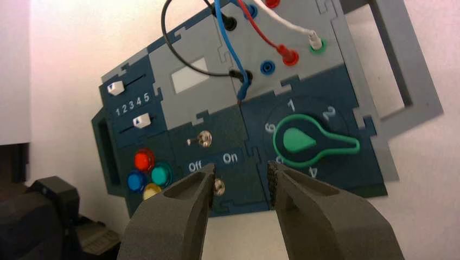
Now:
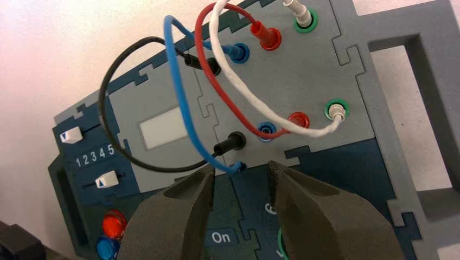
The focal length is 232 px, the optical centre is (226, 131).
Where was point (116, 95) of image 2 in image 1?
[154, 53]
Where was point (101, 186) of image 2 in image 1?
[137, 123]
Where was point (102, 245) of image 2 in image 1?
[132, 178]
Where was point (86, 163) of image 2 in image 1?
[124, 111]
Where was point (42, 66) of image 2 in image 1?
[86, 50]
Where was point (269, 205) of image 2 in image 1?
[268, 125]
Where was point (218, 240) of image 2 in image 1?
[228, 160]
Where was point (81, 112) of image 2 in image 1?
[124, 70]
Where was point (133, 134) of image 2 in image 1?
[165, 83]
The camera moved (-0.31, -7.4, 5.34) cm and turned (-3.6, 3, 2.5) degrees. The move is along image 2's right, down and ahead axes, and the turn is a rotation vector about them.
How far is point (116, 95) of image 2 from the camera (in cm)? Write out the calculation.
In image 1: (154, 53)
Lens distortion: small
With the camera's turn undone = (154, 53) rotated by (3.6, -3, -2.5) degrees = (135, 38)
Shift in y = 38 − 95 = -57 px
Pixels from centre = 38 − 131 = -93 px
Depth = (focal length × move down − pixels from centre × move ahead) / shift = (232 × (-7.4) − (-93) × 5.34) / (-57) = (-1716.8 − (-496.62)) / (-57) = -1220.18 / (-57) = 21.4 cm
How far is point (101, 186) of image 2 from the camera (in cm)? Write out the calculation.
In image 1: (137, 123)
Lens distortion: small
With the camera's turn undone = (137, 123) rotated by (3.6, -3, -2.5) degrees = (122, 112)
Shift in y = 112 − 186 = -74 px
Pixels from centre = 112 − 131 = -19 px
Depth = (focal length × move down − pixels from centre × move ahead) / shift = (232 × (-7.4) − (-19) × 5.34) / (-74) = (-1716.8 − (-101.46)) / (-74) = -1615.34 / (-74) = 21.8 cm
